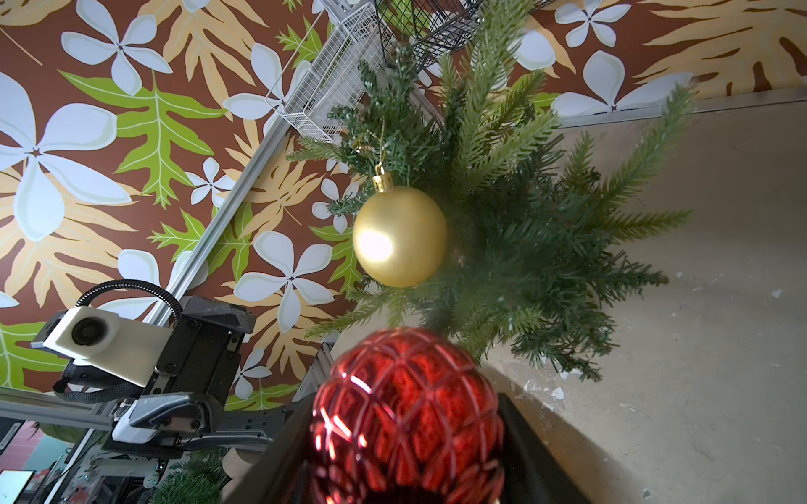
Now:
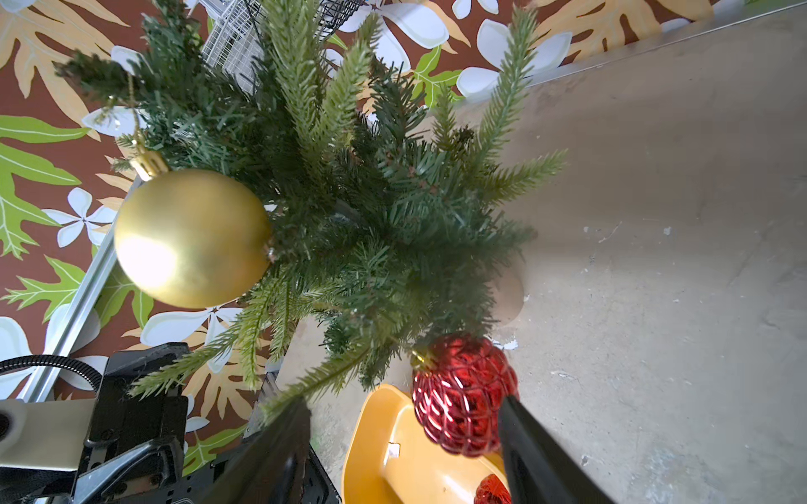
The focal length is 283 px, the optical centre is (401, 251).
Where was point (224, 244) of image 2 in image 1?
[425, 245]
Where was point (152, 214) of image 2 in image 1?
[387, 217]
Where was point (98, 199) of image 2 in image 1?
[223, 169]
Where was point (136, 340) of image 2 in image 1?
[230, 291]
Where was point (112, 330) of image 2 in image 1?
[215, 279]
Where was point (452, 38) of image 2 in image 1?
[557, 63]
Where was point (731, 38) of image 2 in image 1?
out of view
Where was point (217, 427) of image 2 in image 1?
[277, 380]
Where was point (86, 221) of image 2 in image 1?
[212, 185]
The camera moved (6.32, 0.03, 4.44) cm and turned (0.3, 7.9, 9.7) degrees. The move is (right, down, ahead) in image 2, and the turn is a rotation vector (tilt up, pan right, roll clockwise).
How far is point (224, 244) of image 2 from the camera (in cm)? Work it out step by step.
In image 1: (425, 245)
Lens distortion: small
Without the rotation = (425, 245) rotated by (-0.3, -7.9, -9.7) degrees = (385, 246)
Shift in x = 385 − 224 = 161 px
Pixels from centre = 385 − 401 = -16 px
Depth = (focal length × move right − pixels from centre × move ahead) ÷ shift = (283 × 6.32 − (-16) × 4.44) ÷ 161 = (1788.56 − (-71.04)) ÷ 161 = 1859.6 ÷ 161 = 11.6 cm
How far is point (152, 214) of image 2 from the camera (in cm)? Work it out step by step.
In image 1: (387, 217)
Lens distortion: small
Without the rotation = (387, 217) rotated by (-0.3, -7.9, -9.7) degrees = (342, 224)
Shift in x = 342 − 152 = 190 px
Pixels from centre = 342 − 401 = -59 px
Depth = (focal length × move right − pixels from centre × move ahead) ÷ shift = (283 × 6.32 − (-59) × 4.44) ÷ 190 = (1788.56 − (-261.96)) ÷ 190 = 2050.52 ÷ 190 = 10.8 cm
